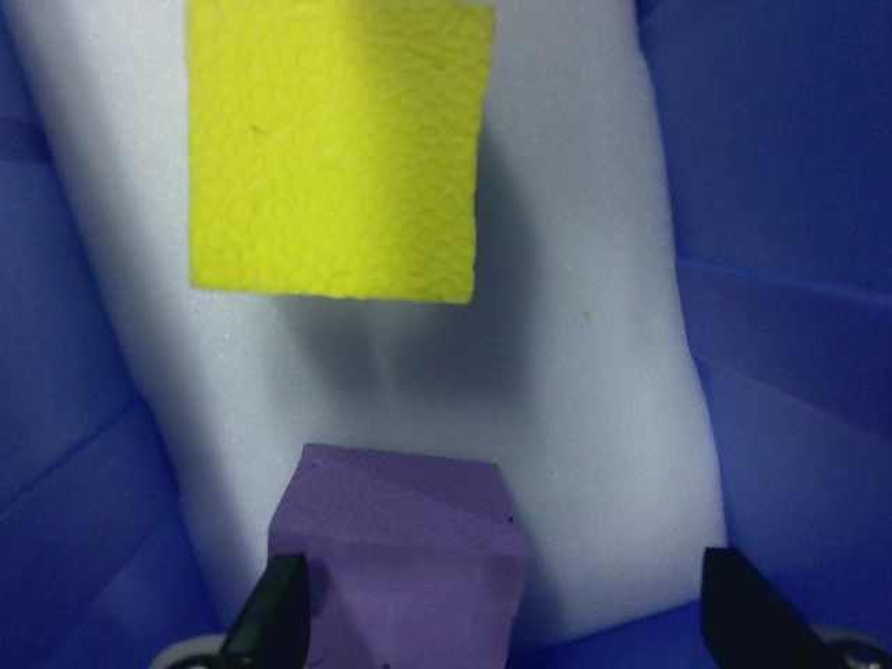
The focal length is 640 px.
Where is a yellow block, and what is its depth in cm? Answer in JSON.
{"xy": [337, 147], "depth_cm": 12.8}
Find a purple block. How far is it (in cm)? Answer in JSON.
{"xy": [406, 559], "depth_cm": 15.4}
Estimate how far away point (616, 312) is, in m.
0.207
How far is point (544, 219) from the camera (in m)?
0.199
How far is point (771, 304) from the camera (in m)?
0.159
